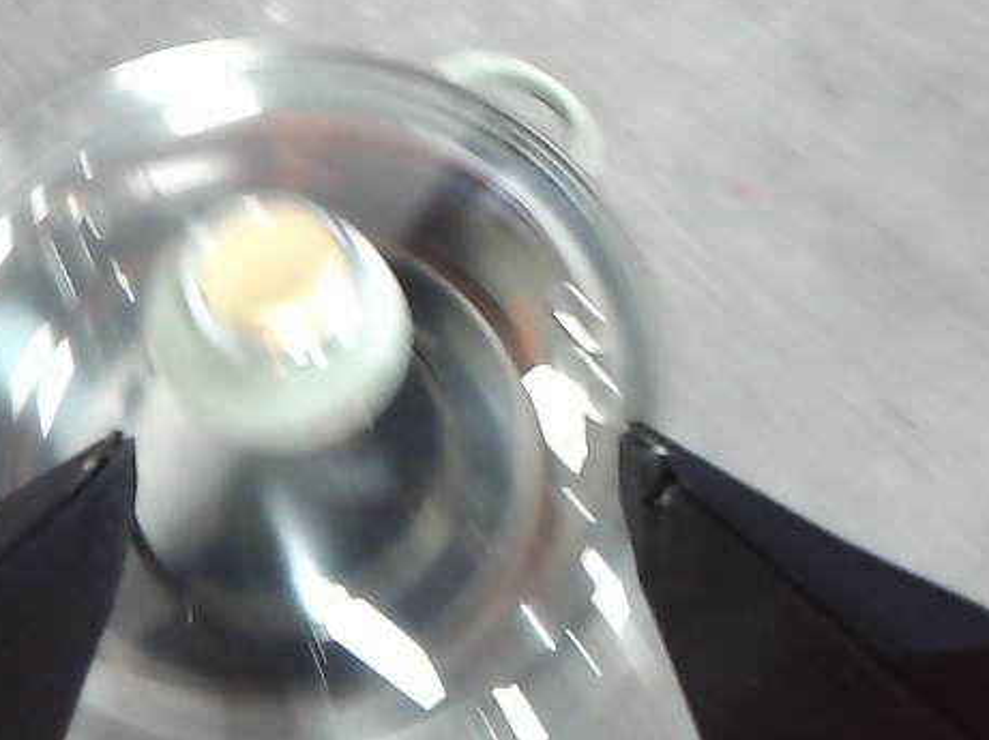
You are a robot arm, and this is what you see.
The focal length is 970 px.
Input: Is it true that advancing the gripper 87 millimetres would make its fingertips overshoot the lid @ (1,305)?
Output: nope
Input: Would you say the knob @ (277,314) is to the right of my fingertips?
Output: nope
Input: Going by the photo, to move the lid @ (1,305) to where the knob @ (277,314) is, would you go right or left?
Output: right
